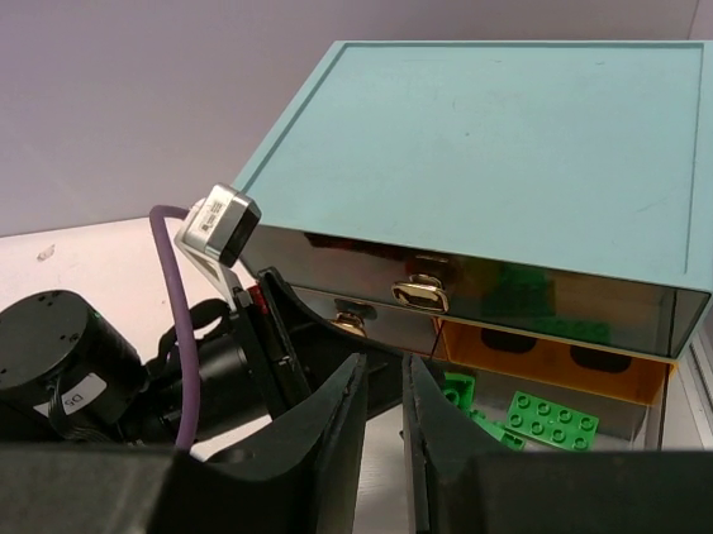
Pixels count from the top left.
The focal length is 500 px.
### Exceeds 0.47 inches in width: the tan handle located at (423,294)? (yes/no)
yes

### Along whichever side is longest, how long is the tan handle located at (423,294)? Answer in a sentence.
Physically, the tan handle located at (423,294) is about 1.5 inches in length.

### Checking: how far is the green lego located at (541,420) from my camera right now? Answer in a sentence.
The camera sees the green lego located at (541,420) at a depth of 14.7 inches.

